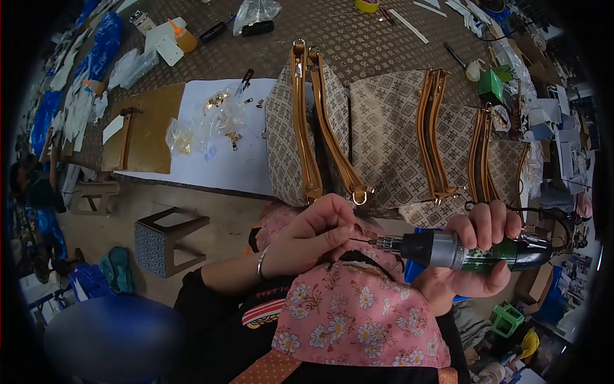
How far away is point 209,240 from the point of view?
48.78 inches

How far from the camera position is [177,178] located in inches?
19.80

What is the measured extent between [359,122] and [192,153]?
46.6cm

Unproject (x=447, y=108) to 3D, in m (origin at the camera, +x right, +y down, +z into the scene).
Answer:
(0.354, -0.222, 0.375)

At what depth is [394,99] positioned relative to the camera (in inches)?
15.44

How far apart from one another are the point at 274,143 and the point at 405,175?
294mm

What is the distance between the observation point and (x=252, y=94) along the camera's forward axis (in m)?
0.500

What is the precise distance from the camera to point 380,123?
0.431 meters

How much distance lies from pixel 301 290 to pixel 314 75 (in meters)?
0.354

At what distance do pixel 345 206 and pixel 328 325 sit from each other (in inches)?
4.90

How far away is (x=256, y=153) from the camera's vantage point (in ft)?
1.663

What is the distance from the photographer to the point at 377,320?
0.172m

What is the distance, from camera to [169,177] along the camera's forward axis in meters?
0.505

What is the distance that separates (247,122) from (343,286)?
18.84 inches

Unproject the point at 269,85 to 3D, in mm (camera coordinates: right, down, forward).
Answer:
(-118, -325, 507)

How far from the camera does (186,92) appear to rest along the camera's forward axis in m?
0.486

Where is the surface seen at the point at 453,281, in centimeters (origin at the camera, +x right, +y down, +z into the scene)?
(15.3, 9.1, 15.2)
